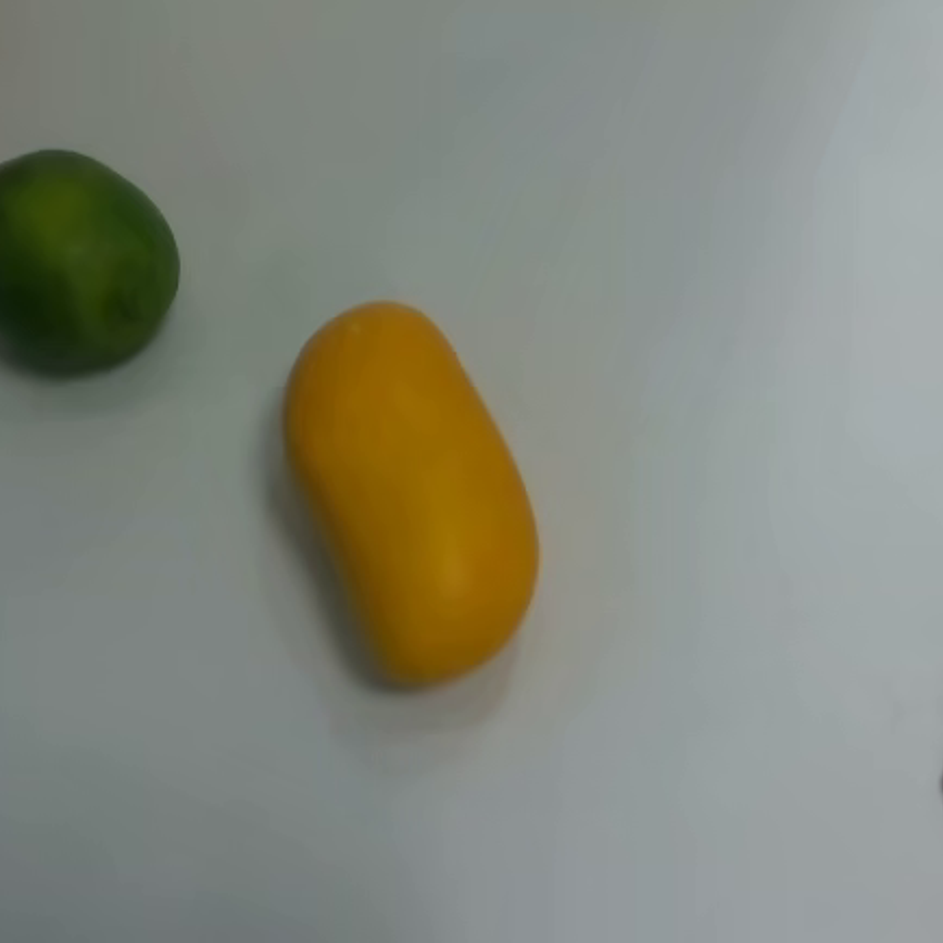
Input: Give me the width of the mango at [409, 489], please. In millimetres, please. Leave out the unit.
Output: 49
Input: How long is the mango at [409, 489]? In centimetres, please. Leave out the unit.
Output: 8.7
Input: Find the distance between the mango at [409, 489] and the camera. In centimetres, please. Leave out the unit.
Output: 28.8
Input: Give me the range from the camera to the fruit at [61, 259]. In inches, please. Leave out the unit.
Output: 12.0
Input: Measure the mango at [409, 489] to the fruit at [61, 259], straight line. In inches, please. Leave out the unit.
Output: 3.8
